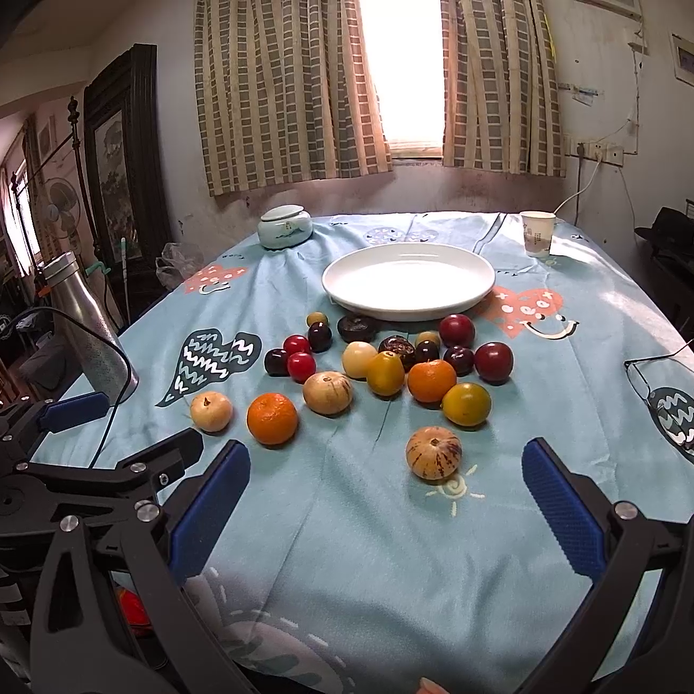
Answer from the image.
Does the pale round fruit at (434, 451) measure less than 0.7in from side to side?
no
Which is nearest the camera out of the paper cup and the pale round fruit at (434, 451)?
pale round fruit
